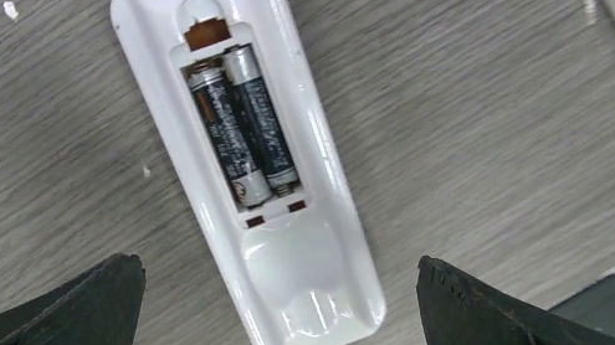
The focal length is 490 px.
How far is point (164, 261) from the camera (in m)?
0.170
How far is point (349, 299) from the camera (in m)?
0.167
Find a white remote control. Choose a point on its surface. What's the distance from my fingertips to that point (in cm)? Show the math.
Where the fingertips would meet: pixel (279, 272), depth ≈ 14.9 cm
White remote control: pixel (308, 286), depth ≈ 16.4 cm
Ahead = object depth - fingertip depth = 16.4 - 14.9 = 1.5 cm
Right of the fingertips ≈ 0.9 cm
Down from the fingertips ≈ 0.7 cm
Distance = √(ahead² + right² + down²) = √(1.5² + 0.9² + 0.7²) = 1.9 cm
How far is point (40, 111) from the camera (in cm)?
15.3
